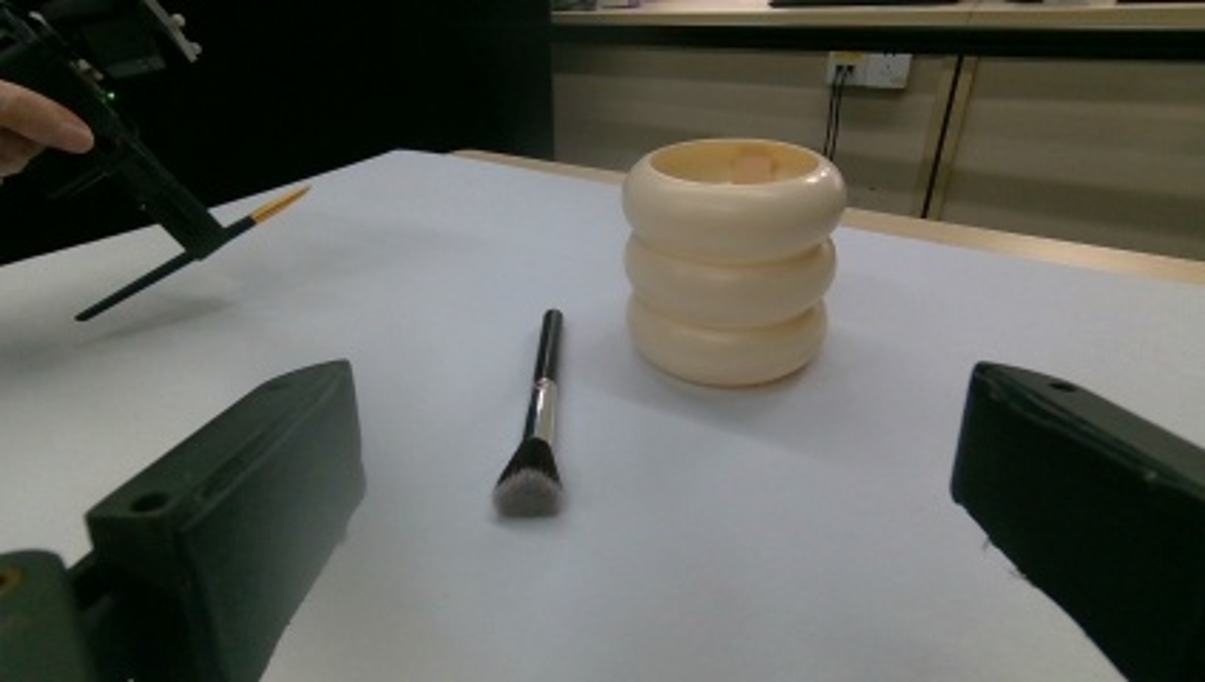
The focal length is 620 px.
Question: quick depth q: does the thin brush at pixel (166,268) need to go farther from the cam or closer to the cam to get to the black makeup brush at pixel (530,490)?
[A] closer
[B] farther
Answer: [A]

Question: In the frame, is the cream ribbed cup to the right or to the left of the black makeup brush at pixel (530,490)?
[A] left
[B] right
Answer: [B]

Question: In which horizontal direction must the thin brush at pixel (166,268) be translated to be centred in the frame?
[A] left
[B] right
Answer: [B]

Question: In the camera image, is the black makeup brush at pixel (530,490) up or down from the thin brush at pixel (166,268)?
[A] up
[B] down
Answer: [B]

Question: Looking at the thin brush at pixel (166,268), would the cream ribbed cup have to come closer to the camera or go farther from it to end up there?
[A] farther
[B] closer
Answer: [A]

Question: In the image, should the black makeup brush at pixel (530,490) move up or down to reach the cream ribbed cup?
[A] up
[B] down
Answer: [A]

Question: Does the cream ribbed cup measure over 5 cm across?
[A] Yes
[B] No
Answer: [A]

